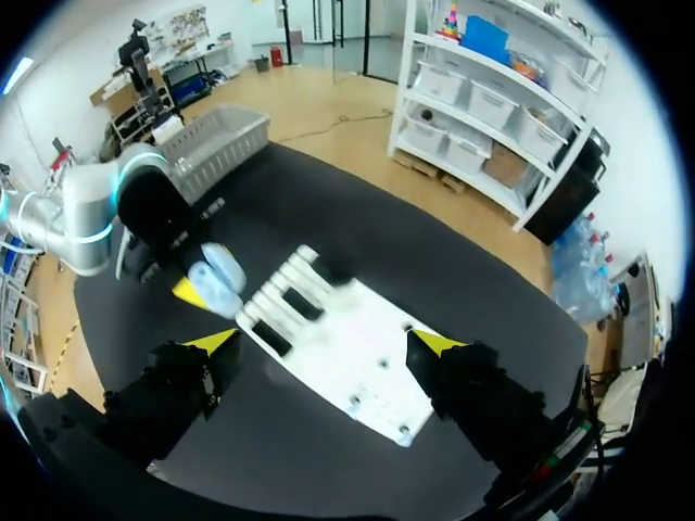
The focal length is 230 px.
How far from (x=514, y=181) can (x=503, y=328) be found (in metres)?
1.505

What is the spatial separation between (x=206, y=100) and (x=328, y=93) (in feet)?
5.971

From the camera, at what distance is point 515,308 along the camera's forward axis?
0.304 meters

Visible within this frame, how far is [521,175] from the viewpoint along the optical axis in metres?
1.125

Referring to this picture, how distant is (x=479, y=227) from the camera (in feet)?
4.279

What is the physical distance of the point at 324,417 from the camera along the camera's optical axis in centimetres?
24.1

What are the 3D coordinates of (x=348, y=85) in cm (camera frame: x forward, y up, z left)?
(242.1, 220.6, -18.9)

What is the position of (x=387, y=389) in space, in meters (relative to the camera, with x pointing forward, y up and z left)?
(0.254, -0.176, -0.069)

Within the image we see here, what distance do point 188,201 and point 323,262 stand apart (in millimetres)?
326

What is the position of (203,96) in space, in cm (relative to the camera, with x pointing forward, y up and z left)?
(250.7, 244.0, 201.3)

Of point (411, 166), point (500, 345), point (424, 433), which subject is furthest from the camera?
point (411, 166)

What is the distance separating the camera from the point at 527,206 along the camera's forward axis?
121.8cm

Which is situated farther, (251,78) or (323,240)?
(251,78)

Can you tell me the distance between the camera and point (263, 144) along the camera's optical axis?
0.494 meters

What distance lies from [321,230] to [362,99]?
8.267 ft

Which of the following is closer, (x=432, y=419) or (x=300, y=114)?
(x=432, y=419)

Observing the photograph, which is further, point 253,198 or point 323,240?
point 253,198

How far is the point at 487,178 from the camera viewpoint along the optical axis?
1.317m

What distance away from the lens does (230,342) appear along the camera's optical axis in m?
0.091

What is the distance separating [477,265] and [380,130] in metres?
1.869

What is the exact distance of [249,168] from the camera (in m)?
0.460

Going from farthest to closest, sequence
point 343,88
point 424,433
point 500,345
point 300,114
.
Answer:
point 343,88 → point 300,114 → point 500,345 → point 424,433

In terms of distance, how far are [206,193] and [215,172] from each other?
5.0cm
